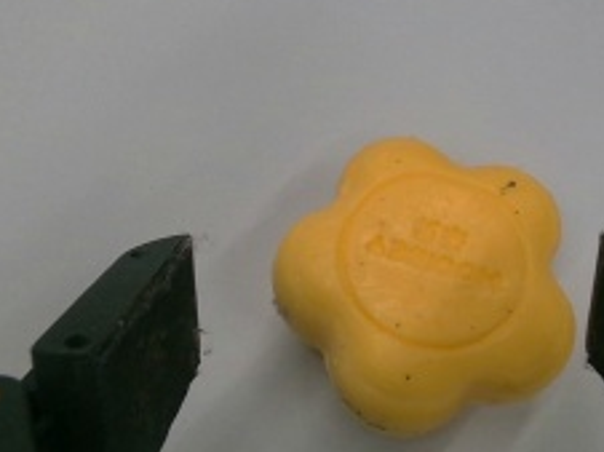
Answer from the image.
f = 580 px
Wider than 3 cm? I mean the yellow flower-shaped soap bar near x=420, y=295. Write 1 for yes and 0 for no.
1

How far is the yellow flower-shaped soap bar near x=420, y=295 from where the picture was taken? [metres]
Close to 0.112 m.

